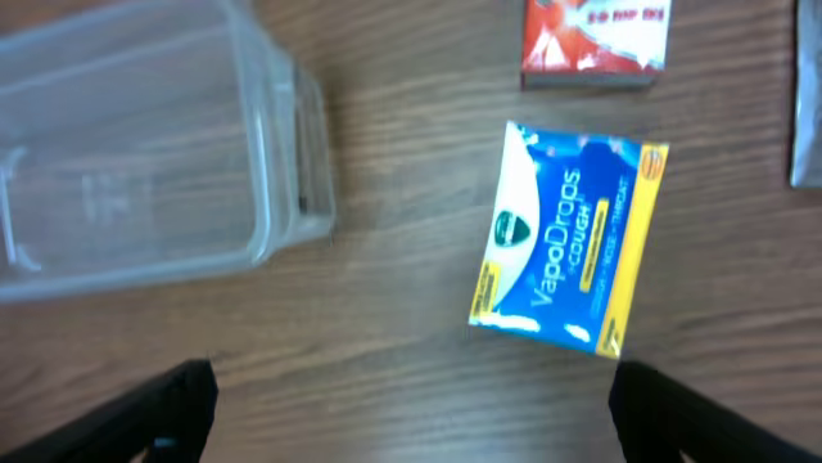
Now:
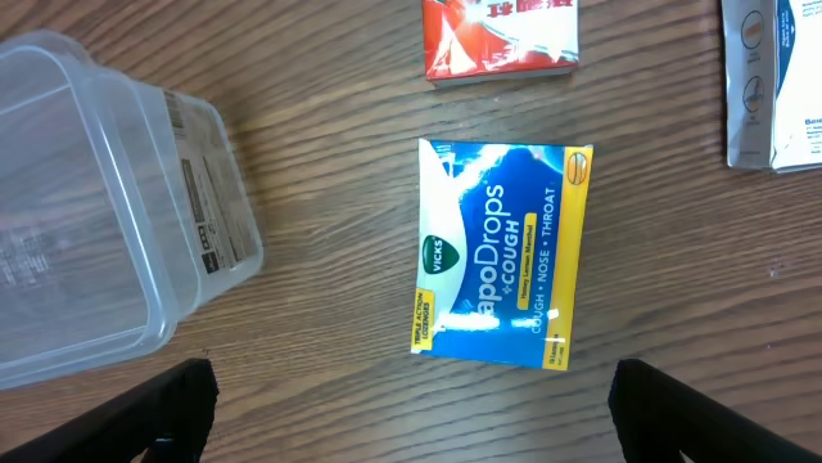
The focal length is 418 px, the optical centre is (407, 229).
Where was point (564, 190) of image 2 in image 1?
[637, 184]
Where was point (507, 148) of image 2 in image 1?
[588, 139]
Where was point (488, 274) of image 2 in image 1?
[556, 254]
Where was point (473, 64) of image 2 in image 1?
[566, 63]
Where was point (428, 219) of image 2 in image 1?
[505, 195]
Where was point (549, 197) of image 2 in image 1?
[622, 189]
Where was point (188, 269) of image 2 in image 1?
[288, 203]
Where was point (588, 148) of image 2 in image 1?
[664, 147]
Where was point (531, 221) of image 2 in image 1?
[602, 208]
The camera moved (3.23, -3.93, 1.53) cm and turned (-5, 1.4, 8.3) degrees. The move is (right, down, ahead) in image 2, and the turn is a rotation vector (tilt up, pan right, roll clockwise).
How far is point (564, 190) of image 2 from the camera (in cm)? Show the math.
Same point in image 1: (637, 184)
Lens distortion: small
Without the rotation = (637, 184) rotated by (5, -1.4, -8.3) degrees = (616, 115)
Shift in y = 115 - 190 = -75 px
Pixels from centre = 115 - 229 = -114 px
Depth = (focal length * move down - pixels from centre * move ahead) / shift = (418 * (-3.93) - (-114) * 1.53) / (-75) = (-1642.74 - (-174.42)) / (-75) = -1468.32 / (-75) = 19.6 cm
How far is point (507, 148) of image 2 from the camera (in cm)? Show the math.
Same point in image 1: (588, 139)
Lens distortion: small
Without the rotation = (588, 139) rotated by (5, -1.4, -8.3) degrees = (563, 76)
Shift in y = 76 - 148 = -72 px
Pixels from centre = 76 - 229 = -153 px
Depth = (focal length * move down - pixels from centre * move ahead) / shift = (418 * (-3.93) - (-153) * 1.53) / (-72) = (-1642.74 - (-234.09)) / (-72) = -1408.65 / (-72) = 19.6 cm
